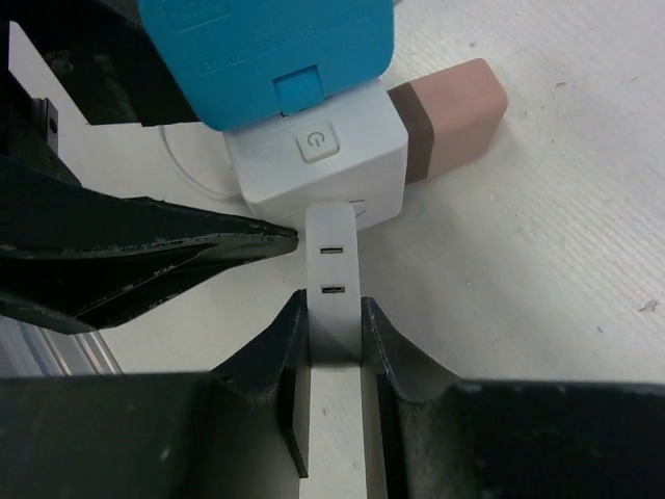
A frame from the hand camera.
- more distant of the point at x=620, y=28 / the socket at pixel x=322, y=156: the point at x=620, y=28
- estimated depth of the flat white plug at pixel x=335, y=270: 0.131 meters
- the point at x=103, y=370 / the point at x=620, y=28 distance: 0.358 meters
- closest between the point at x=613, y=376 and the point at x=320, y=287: the point at x=320, y=287
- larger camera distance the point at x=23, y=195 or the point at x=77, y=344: the point at x=77, y=344
